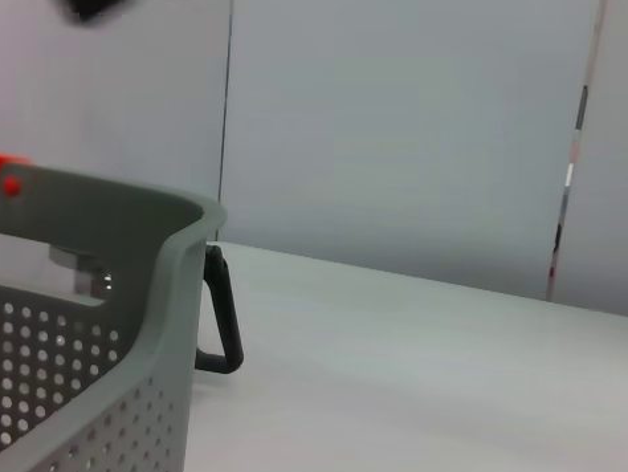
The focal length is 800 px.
- depth from camera for the surface at (182, 166)
- I'd say 85.9 centimeters.
- How far into the scene is the surface at (341, 265), counting from the camera?
- The depth is 90.5 centimeters.
- Can you tell me which is farther away, the surface at (147, 367) or the surface at (611, 182)?
- the surface at (611, 182)
- Estimate, in the real 3D scene, the distance from the surface at (147, 367) to the surface at (455, 403).
- I'd say 38.2 centimeters.
- what depth is the surface at (455, 403) at
- Estimated at 61.2 centimeters.
- Compute the depth of the surface at (78, 142) in camera coordinates.
- Approximately 67.2 centimeters.
